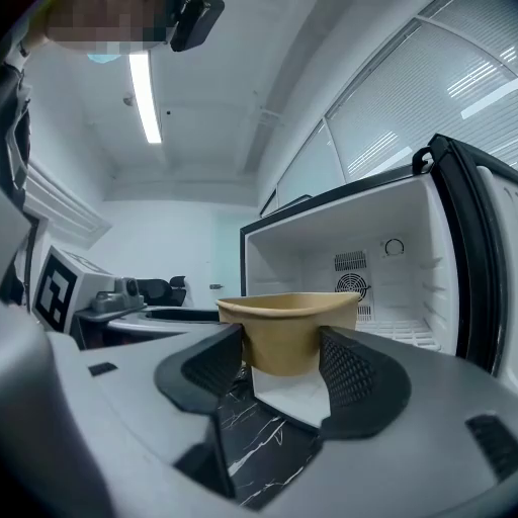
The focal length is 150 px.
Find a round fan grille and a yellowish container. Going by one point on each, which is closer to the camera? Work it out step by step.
Round fan grille: at (350, 281), depth: about 38.8 cm
Yellowish container: at (280, 324), depth: about 8.8 cm
Comparison: 8.8 < 38.8
Closer to the camera: yellowish container
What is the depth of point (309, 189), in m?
1.31
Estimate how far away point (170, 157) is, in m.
2.13
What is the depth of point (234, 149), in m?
2.33
